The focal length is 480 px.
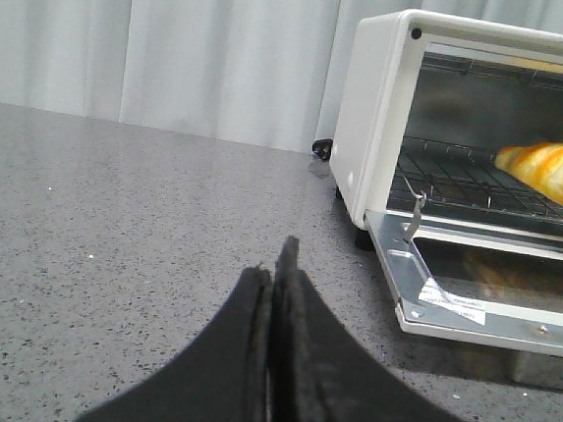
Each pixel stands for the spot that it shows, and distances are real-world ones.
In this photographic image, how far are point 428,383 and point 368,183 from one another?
0.562ft

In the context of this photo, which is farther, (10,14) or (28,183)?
(10,14)

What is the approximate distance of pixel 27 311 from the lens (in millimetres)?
276

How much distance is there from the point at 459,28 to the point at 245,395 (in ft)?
1.15

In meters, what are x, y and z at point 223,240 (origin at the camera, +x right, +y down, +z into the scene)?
(-0.049, 0.025, 0.409)

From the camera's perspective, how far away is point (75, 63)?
0.73m

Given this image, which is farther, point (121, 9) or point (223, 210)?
point (121, 9)

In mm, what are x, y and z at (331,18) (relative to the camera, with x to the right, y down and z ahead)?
(75, -289, 715)

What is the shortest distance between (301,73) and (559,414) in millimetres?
589

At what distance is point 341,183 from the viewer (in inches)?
18.98

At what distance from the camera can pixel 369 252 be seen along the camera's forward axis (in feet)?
1.43

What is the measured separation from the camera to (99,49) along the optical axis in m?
0.72

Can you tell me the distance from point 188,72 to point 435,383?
60.4 cm

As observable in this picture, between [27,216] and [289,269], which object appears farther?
[27,216]

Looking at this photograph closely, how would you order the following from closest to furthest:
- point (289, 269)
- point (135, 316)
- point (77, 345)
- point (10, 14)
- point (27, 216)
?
point (289, 269)
point (77, 345)
point (135, 316)
point (27, 216)
point (10, 14)

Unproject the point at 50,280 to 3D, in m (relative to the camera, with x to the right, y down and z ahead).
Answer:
(-0.147, 0.044, 0.310)

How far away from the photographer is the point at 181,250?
38.0 cm

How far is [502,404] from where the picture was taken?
0.882 ft

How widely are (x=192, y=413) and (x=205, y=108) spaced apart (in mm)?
734

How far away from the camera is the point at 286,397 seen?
0.284 ft

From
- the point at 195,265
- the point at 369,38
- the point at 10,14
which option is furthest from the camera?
the point at 10,14

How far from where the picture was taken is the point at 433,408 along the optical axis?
66 mm

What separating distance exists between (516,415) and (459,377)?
0.111ft
